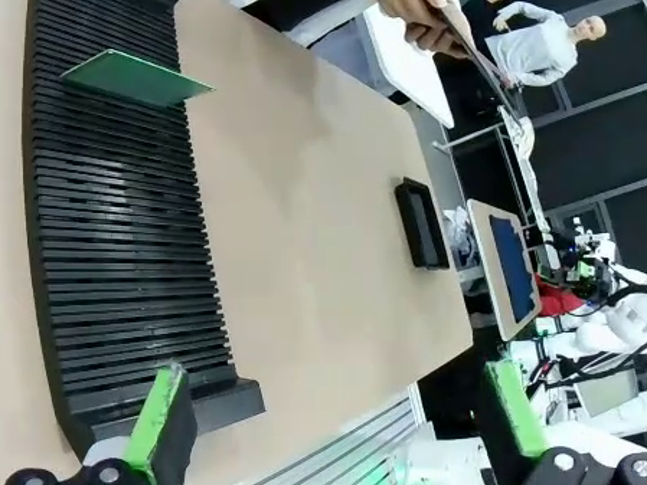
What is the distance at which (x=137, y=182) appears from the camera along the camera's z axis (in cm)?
43.0

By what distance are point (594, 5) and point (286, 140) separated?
4950mm

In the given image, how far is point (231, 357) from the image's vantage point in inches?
18.17

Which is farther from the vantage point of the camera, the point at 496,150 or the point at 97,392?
the point at 496,150

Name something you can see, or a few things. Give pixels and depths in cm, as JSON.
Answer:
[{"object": "PCB", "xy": [136, 78], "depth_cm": 41.2}, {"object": "black slotted rack", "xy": [124, 241], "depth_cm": 40.0}]

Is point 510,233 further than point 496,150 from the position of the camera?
No

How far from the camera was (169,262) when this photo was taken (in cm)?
43.6

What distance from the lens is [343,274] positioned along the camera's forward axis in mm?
741

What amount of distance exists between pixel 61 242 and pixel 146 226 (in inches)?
3.45

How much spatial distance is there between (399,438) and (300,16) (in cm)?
82.9

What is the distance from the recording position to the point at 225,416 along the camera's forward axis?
407 mm

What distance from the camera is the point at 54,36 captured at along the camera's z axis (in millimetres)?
381

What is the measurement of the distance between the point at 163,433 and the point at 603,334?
2117mm

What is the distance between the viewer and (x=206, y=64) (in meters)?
0.60

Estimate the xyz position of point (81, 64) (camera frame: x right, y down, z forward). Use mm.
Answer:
(-194, -141, 370)

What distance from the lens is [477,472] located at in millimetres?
978

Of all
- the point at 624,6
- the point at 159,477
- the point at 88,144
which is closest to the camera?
the point at 159,477

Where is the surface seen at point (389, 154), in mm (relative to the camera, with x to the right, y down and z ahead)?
(134, -179, 1045)
